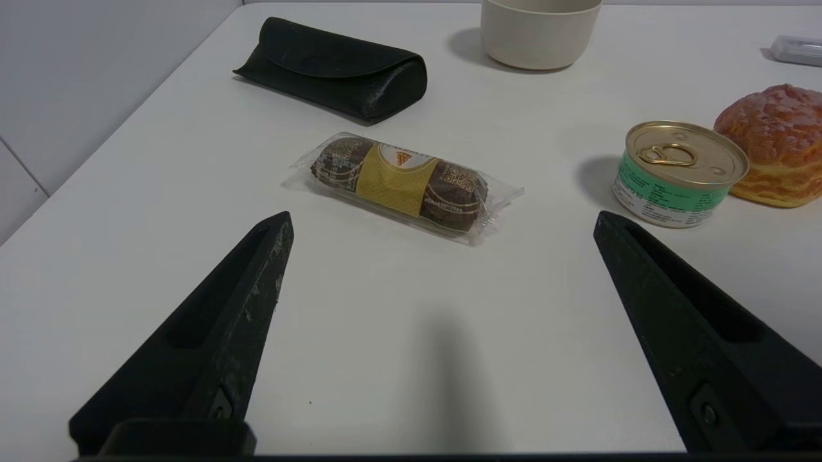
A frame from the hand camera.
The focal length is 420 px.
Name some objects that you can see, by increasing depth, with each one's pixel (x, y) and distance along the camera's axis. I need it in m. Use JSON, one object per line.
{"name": "green tin can", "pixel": [671, 174], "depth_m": 0.230}
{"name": "brown bread bun", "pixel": [779, 128], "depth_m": 0.236}
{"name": "white bowl", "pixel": [537, 34], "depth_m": 0.366}

